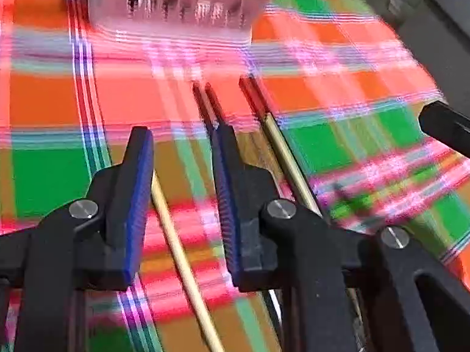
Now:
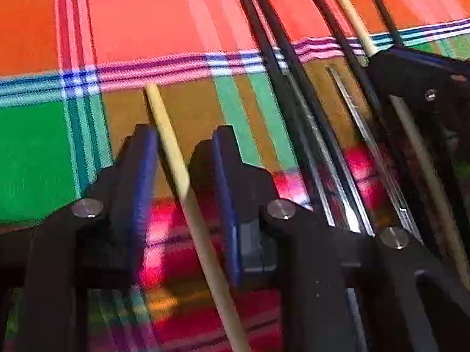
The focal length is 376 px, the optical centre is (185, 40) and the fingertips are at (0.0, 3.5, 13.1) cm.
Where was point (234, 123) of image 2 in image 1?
[192, 179]
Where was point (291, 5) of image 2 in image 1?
[228, 95]
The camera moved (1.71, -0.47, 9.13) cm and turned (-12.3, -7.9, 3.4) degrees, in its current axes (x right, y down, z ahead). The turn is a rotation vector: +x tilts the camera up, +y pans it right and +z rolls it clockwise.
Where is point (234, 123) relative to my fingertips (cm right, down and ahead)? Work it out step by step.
Same point in image 1: (192, 179)
Lens distortion: too large to triangulate
Depth by eye: about 13.7 cm
Right of the camera = (x - centre x) * depth / focal length = (234 - 185) * 13.7 / 376 = 1.8 cm
Down from the camera = (y - centre y) * depth / focal length = (123 - 40) * 13.7 / 376 = 3.0 cm
Offset = (right, down, depth) - fingertips = (1.8, 3.0, 13.7) - (0.0, 3.5, 13.1) = (1.8, -0.5, 0.6) cm
Between the fingers? maybe
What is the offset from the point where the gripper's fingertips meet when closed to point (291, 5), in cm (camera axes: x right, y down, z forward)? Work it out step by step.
Same point in image 1: (228, 95)
Lens distortion: too large to triangulate
Depth by eye: about 18.1 cm
Right of the camera = (x - centre x) * depth / focal length = (291 - 185) * 18.1 / 376 = 5.1 cm
Down from the camera = (y - centre y) * depth / focal length = (5 - 40) * 18.1 / 376 = -1.7 cm
Offset = (right, down, depth) - fingertips = (5.1, -1.7, 18.1) - (0.0, 3.5, 13.1) = (5.1, -5.2, 5.0) cm
Between the fingers? no
